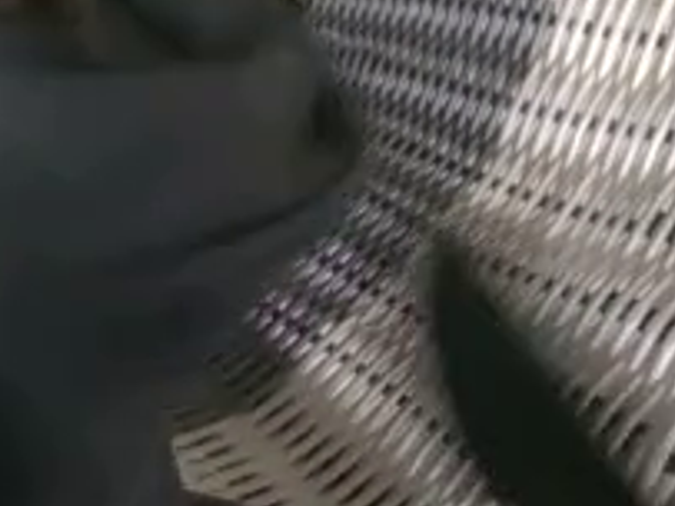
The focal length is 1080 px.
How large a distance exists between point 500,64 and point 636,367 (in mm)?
140

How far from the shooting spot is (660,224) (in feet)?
1.213

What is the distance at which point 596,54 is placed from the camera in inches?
15.82

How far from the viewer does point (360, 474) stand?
37.6 cm

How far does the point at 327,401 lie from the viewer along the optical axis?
410mm

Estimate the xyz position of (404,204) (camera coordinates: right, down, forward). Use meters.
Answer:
(0.025, -0.020, 0.447)

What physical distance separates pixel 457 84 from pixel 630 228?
0.103m

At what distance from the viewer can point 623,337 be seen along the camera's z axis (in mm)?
359

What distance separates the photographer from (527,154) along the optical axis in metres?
0.415

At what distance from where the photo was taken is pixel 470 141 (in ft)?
1.431

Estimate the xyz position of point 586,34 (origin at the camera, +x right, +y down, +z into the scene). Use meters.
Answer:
(0.087, -0.078, 0.407)

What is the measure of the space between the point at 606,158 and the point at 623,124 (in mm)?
12

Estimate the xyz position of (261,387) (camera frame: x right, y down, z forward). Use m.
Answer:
(-0.032, 0.055, 0.440)

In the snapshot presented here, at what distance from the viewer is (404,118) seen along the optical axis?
463 millimetres

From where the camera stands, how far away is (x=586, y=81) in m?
0.404
